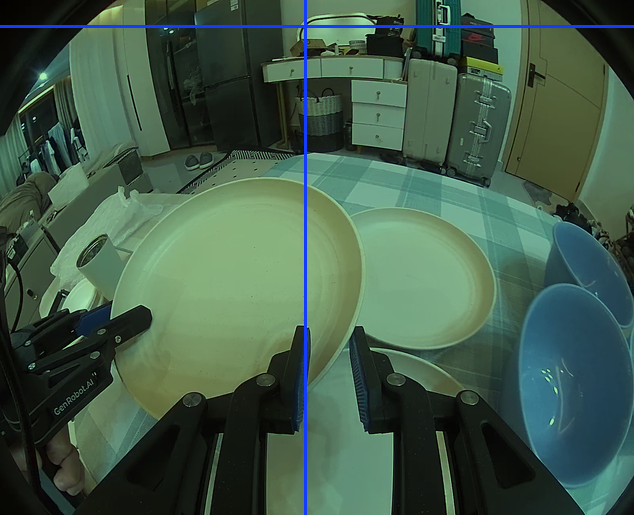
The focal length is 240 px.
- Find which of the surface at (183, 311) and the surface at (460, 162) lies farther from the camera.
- The surface at (460, 162)
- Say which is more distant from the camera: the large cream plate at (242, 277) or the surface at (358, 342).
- The large cream plate at (242, 277)
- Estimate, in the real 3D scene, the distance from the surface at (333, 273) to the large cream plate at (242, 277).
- 0.072 metres
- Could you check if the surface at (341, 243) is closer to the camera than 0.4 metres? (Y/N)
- Y
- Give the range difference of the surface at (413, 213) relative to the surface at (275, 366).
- 0.243 metres
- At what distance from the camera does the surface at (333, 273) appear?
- 0.165 metres
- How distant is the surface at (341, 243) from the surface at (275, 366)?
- 0.104 metres
